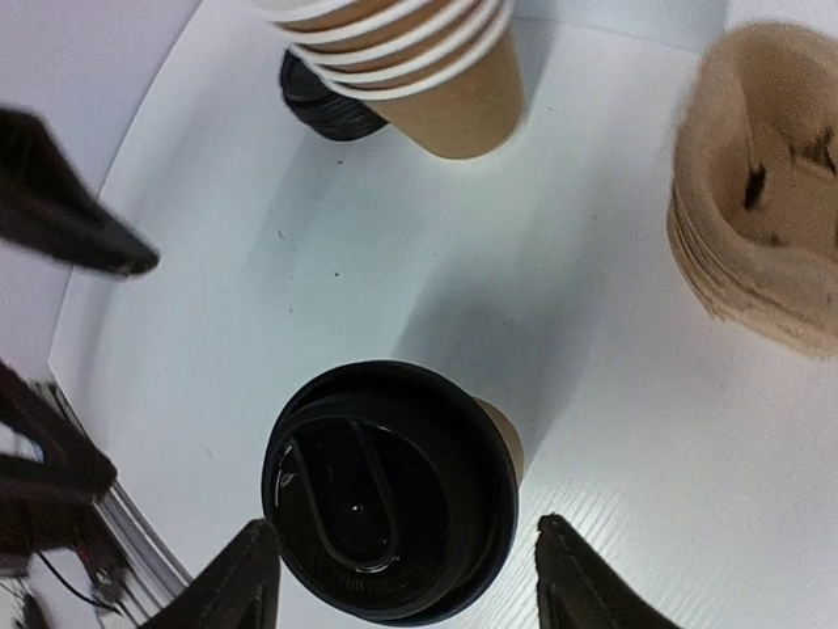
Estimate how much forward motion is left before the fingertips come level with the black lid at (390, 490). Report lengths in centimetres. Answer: ~2.4 centimetres
